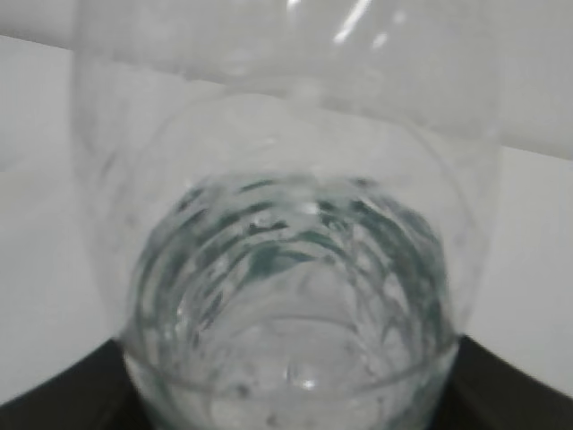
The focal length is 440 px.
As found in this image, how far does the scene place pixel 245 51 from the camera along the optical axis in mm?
453

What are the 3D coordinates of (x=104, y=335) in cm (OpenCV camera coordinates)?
(-10.5, 7.8, 25.2)

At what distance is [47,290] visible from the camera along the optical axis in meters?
0.279

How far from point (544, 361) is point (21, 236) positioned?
0.346 meters

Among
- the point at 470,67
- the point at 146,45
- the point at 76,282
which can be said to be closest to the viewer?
the point at 76,282

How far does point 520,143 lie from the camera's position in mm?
428

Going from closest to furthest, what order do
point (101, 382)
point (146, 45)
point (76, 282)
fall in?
point (101, 382) → point (76, 282) → point (146, 45)

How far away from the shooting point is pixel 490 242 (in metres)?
0.311

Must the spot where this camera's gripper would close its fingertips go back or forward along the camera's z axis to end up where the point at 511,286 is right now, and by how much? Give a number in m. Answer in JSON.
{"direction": "forward", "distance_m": 0.158}

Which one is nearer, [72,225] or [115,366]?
[115,366]

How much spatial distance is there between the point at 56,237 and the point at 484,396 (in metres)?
0.321

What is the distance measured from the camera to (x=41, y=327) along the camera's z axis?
0.256 m

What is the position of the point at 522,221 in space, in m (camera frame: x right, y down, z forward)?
(0.174, 0.017, 0.330)

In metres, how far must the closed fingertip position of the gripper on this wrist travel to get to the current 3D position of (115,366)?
0.054

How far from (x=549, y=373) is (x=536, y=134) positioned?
0.845 feet

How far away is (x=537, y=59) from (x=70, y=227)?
40.2cm

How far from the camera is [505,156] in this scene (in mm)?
404

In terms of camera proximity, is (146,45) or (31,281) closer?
(31,281)

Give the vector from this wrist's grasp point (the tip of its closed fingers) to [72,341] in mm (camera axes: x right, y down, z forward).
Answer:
(-120, 55, 127)

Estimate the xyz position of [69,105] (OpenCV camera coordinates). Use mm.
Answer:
(-236, -101, 478)

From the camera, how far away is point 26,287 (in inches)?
11.08

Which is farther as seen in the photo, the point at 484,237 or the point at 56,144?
the point at 56,144

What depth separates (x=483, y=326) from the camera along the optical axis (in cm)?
25.5

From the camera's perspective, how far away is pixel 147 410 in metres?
0.077

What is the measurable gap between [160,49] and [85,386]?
19.43 inches

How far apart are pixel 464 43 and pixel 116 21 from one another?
1.301 ft

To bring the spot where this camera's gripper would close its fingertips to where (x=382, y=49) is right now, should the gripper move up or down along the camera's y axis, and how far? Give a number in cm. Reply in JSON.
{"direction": "up", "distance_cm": 15.9}
